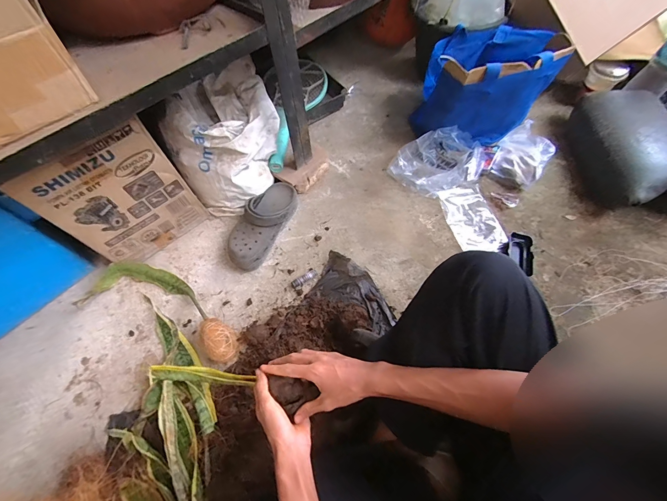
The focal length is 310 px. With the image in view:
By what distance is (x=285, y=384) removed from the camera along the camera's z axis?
1.547ft

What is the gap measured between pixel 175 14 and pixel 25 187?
15.16 inches

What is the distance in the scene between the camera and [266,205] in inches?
30.83

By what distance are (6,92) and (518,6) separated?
1167 mm

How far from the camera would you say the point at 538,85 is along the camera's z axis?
705 millimetres

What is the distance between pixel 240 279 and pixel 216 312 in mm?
88

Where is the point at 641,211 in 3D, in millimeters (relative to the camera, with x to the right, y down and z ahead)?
(704, -90, 714)

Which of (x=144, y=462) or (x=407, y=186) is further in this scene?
(x=407, y=186)

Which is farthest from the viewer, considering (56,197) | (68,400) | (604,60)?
(604,60)

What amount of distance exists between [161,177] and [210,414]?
48.0 centimetres

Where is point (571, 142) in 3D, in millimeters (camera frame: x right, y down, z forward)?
(691, -314, 908)

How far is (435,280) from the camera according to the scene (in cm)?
43.6

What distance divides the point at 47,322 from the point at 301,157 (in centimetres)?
69.6

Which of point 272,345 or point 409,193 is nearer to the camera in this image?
point 272,345

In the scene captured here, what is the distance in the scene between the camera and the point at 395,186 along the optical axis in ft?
2.741

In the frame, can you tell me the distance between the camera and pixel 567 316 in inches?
25.40

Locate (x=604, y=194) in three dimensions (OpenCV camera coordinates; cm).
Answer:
(77.9, -16.0, 89.5)

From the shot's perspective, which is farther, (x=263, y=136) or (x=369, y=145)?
(x=369, y=145)

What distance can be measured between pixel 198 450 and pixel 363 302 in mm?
418

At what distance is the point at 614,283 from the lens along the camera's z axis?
2.233 ft

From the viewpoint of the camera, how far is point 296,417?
0.457 m

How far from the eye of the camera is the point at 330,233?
773 mm

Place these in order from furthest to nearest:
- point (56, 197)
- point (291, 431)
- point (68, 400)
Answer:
point (68, 400), point (56, 197), point (291, 431)
